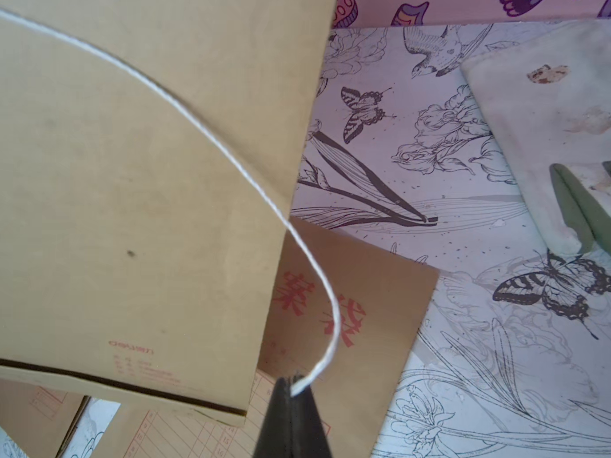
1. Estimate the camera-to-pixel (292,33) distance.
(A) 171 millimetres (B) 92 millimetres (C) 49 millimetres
B
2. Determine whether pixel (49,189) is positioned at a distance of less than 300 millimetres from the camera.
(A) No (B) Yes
B
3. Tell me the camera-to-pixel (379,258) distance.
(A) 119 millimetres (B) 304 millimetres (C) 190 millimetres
B
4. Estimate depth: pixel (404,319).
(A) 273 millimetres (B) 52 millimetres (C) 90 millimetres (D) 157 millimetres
A
